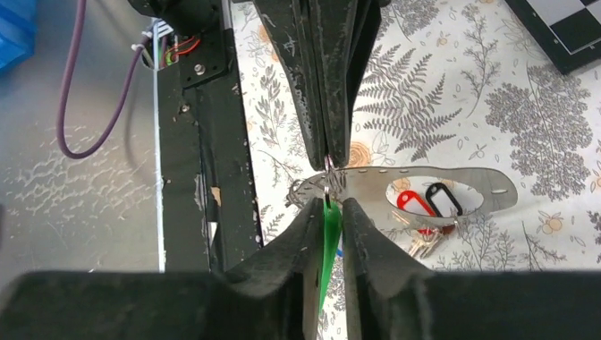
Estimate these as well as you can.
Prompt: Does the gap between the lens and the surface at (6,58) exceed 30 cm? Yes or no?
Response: yes

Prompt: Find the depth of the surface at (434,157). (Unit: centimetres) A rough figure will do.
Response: approximately 37 cm

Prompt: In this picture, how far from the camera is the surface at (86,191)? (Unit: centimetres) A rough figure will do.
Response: approximately 54 cm

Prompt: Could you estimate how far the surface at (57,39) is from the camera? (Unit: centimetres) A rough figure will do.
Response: approximately 68 cm

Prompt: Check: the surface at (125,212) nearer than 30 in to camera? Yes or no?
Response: yes

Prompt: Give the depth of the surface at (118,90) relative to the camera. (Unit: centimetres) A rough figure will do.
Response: approximately 58 cm

